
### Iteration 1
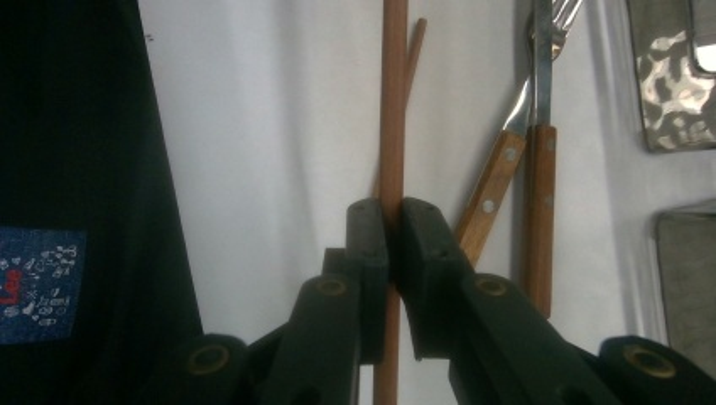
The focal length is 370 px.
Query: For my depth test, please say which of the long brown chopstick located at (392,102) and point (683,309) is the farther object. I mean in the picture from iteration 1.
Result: point (683,309)
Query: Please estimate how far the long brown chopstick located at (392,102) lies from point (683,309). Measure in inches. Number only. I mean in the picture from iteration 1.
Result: 8

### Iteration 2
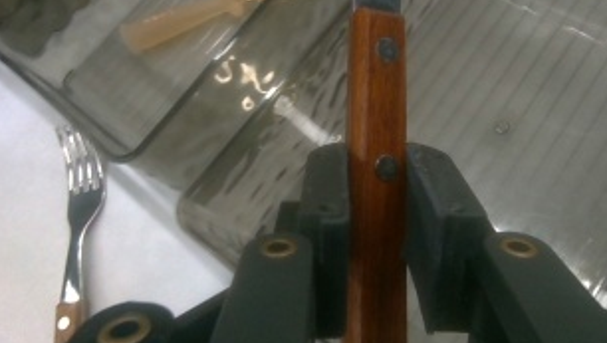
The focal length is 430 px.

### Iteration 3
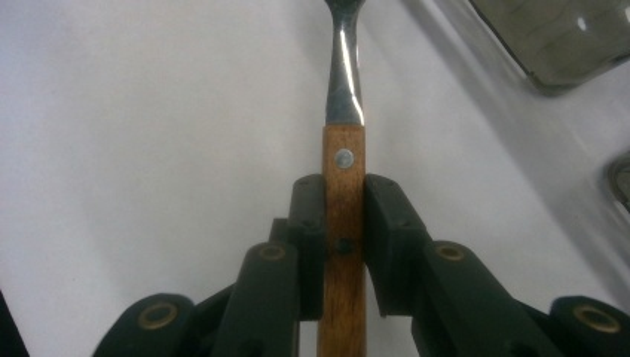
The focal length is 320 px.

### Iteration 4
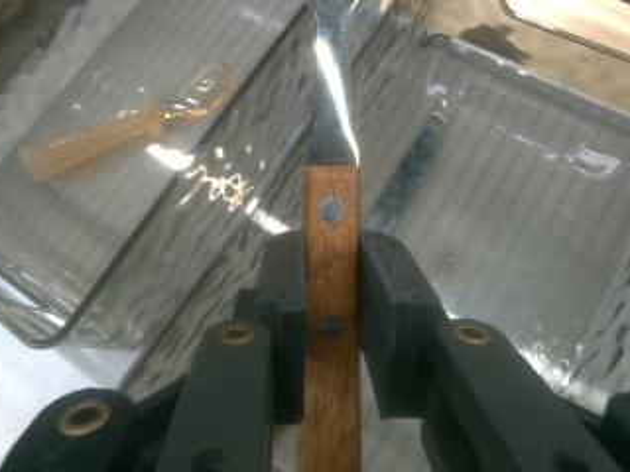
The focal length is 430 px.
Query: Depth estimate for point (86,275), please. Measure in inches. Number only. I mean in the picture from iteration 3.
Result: 6

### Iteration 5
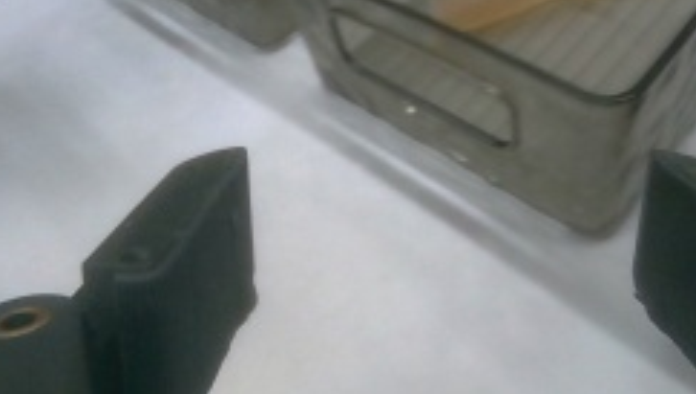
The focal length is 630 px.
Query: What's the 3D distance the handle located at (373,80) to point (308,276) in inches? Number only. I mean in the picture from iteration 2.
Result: 2
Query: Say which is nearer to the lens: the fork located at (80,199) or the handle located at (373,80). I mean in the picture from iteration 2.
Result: handle
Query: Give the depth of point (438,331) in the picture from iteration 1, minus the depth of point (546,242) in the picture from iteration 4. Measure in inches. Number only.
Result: -6
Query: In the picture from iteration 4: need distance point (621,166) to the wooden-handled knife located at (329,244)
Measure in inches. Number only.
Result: 9
